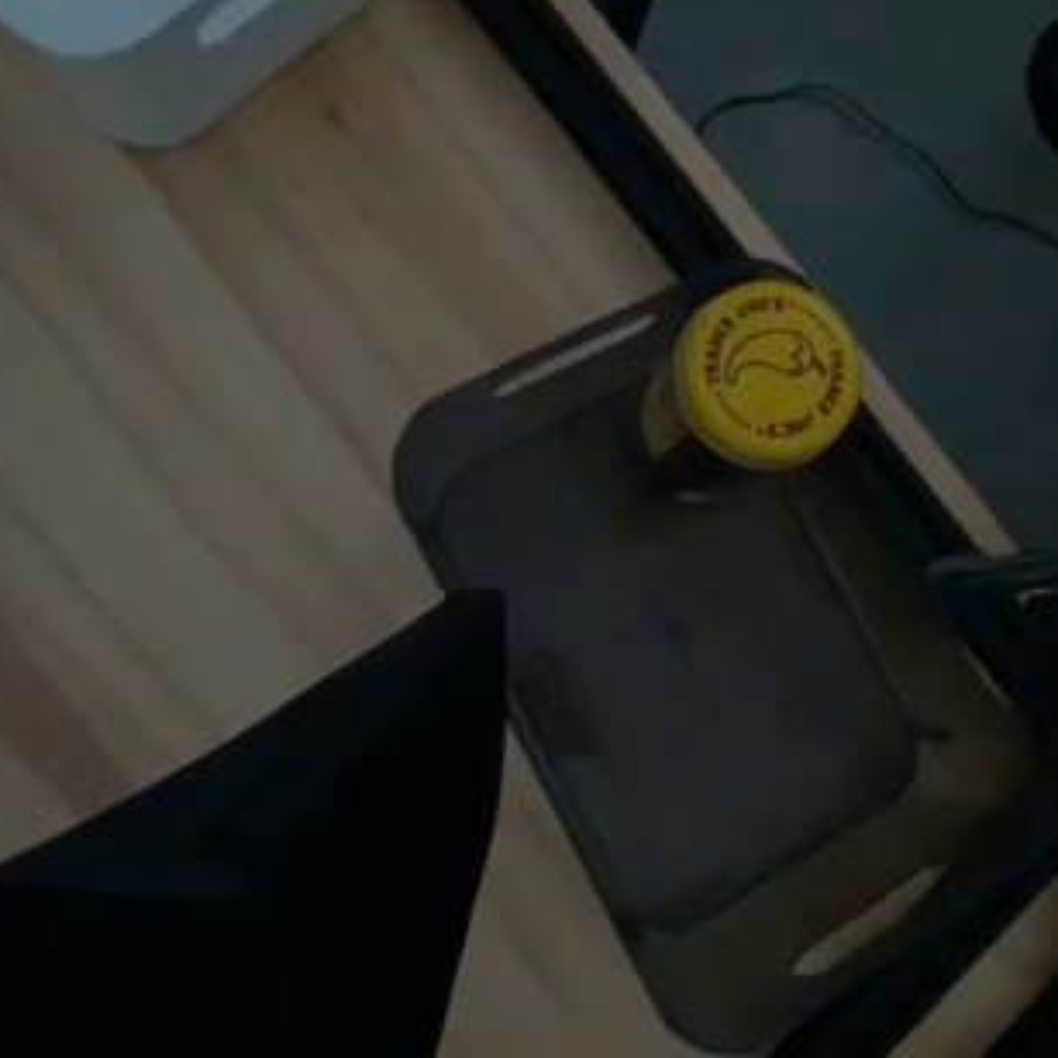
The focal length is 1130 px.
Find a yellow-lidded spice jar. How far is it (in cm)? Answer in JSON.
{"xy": [753, 398], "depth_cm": 29.3}
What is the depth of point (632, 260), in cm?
41.2
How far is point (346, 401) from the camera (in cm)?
38.2
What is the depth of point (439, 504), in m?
0.380
